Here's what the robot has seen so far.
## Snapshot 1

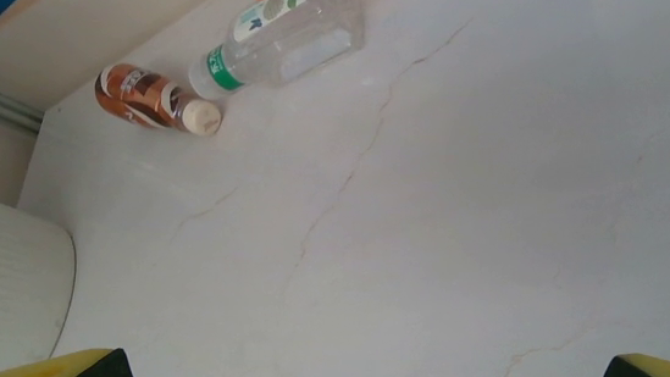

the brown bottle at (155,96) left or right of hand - left
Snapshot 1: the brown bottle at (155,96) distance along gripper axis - 388 mm
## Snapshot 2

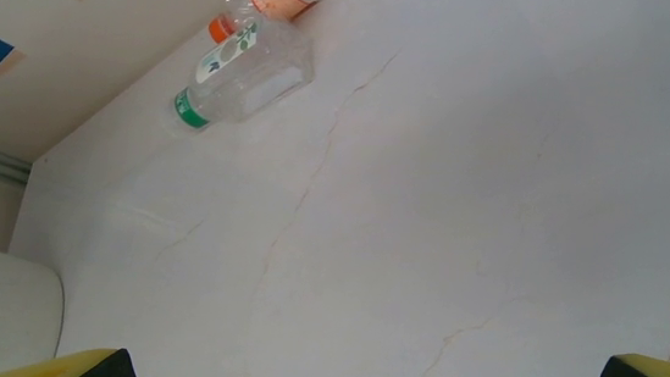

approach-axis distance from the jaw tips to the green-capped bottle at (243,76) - 350 mm
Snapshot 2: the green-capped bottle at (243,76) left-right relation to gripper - left
